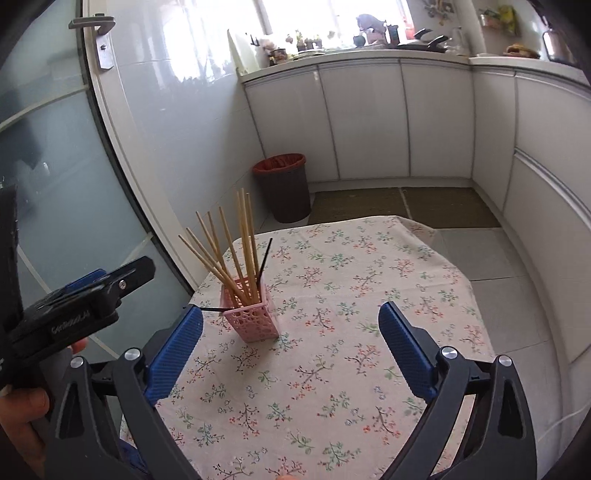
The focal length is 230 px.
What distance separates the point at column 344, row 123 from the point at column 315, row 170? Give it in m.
~0.320 metres
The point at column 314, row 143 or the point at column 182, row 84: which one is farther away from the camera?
the point at column 314, row 143
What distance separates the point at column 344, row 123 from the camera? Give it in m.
~1.007 metres
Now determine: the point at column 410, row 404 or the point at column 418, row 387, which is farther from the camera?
the point at column 410, row 404
